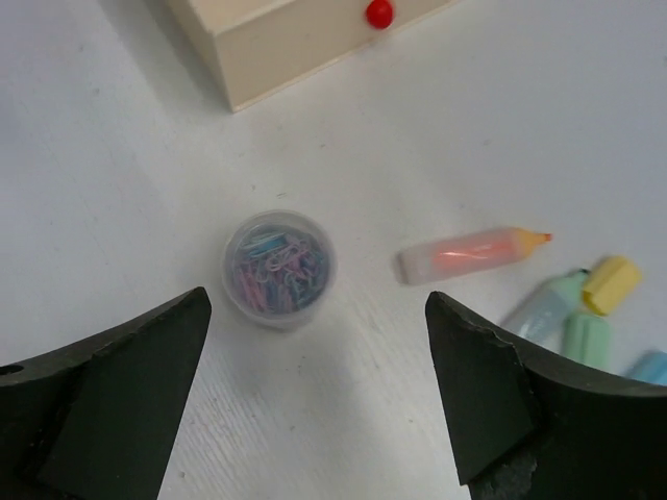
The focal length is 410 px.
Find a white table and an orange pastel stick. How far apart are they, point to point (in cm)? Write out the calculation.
White table: at (125, 156), depth: about 26.2 cm
Orange pastel stick: at (469, 255), depth: about 25.9 cm
Difference across the image: about 23.0 cm
Depth difference = 26.2 - 25.9 = 0.3 cm
Total distance = sqrt(difference across the image^2 + depth difference^2) = sqrt(23.0^2 + 0.3^2) = 23.0 cm
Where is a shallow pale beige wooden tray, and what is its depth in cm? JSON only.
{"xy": [281, 42], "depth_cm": 24.0}
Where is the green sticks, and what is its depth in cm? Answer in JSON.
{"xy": [588, 342], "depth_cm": 25.1}
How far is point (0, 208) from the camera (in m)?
0.25
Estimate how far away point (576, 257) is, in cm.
27.9
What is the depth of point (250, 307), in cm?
22.3
